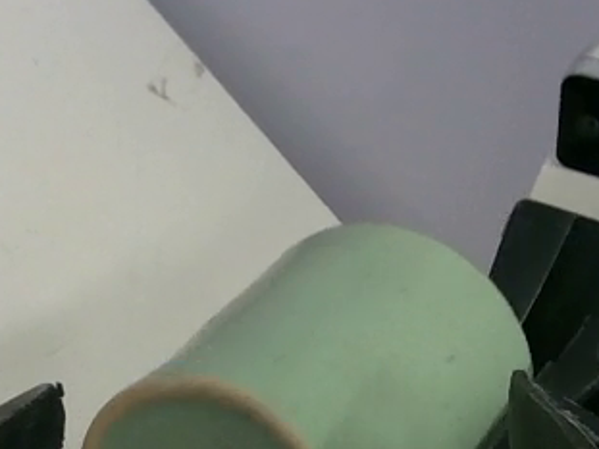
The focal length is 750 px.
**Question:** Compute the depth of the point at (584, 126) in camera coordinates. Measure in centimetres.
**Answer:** Roughly 26 centimetres.

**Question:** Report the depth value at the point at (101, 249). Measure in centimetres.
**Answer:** Roughly 62 centimetres.

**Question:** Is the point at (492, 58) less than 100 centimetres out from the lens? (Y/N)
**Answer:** Y.

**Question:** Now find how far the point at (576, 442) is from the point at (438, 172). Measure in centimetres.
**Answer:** Roughly 74 centimetres.

